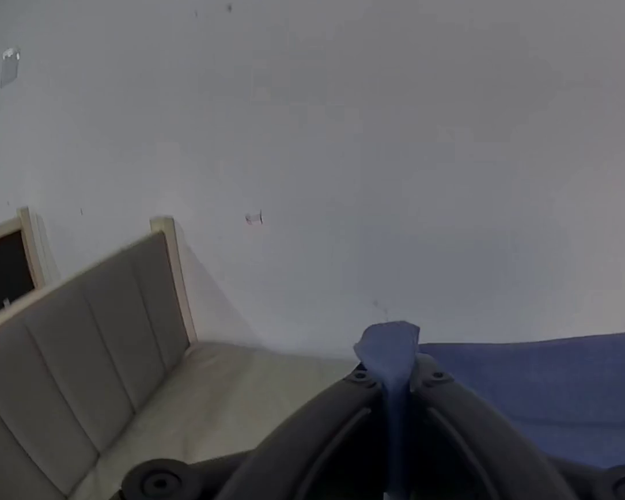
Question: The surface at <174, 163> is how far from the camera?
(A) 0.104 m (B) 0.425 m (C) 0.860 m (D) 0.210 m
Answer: C

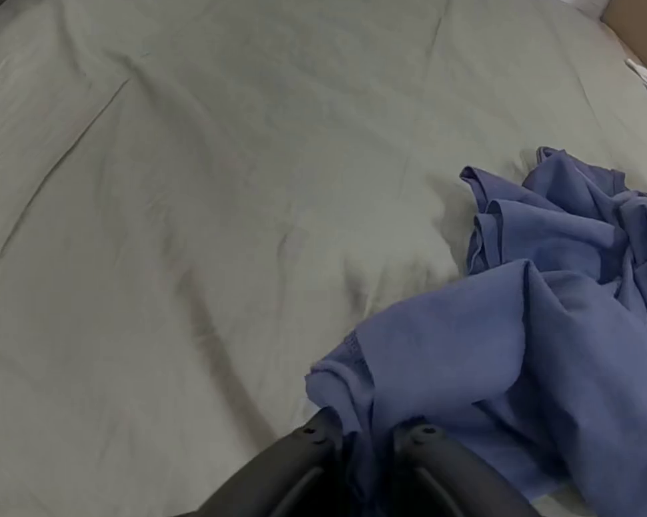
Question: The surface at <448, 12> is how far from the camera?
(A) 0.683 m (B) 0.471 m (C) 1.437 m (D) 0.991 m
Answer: B

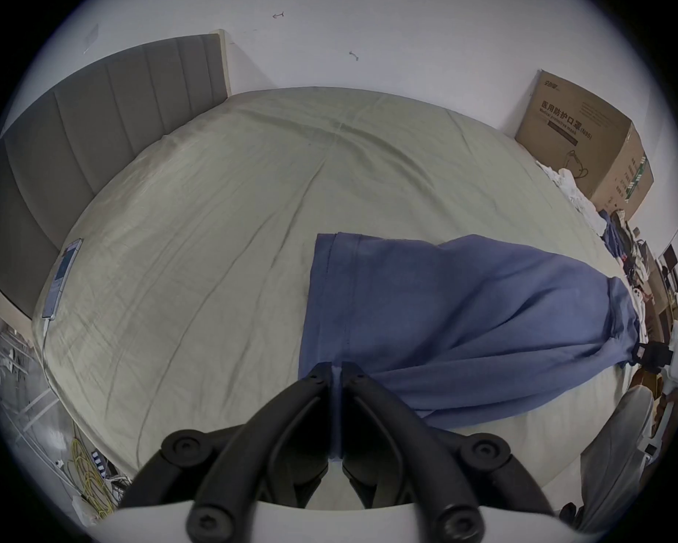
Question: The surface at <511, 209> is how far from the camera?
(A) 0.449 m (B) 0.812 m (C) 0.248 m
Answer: C

